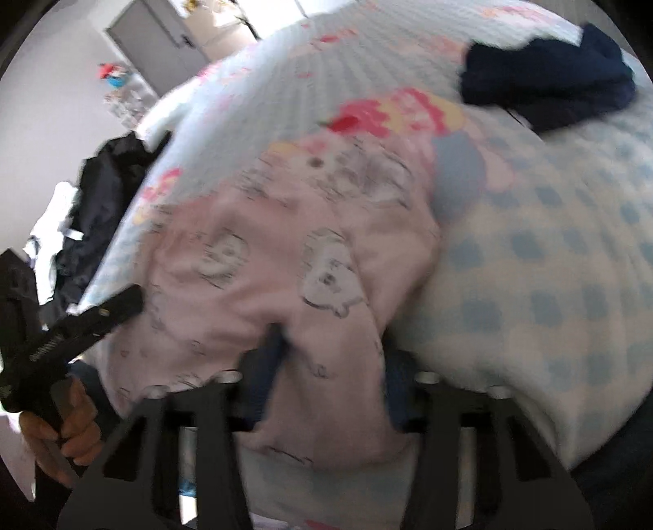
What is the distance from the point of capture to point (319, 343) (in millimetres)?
99

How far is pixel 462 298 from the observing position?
101 millimetres

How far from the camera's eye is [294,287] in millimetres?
120

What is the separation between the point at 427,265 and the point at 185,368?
159 millimetres

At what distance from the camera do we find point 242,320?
13.2cm

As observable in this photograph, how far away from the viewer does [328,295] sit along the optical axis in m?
0.11

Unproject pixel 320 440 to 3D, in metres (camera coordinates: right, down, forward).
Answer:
(-0.002, 0.075, 0.090)

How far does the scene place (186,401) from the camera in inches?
2.48

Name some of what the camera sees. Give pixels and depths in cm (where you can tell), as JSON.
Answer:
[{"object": "navy cloth", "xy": [547, 82]}, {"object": "pink garment", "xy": [286, 261], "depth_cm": 13.0}]

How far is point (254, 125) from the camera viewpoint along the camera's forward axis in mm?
297

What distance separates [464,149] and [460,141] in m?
0.01

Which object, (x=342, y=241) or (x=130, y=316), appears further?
(x=130, y=316)

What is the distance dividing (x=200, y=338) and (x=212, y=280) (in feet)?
0.12

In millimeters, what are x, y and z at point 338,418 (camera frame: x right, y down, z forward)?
(5, 61, 88)

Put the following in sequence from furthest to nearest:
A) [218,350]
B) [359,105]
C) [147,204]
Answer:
[147,204], [359,105], [218,350]

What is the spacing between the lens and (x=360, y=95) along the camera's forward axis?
23.6cm

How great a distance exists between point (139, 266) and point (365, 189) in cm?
20.0

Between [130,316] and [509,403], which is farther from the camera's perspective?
[130,316]
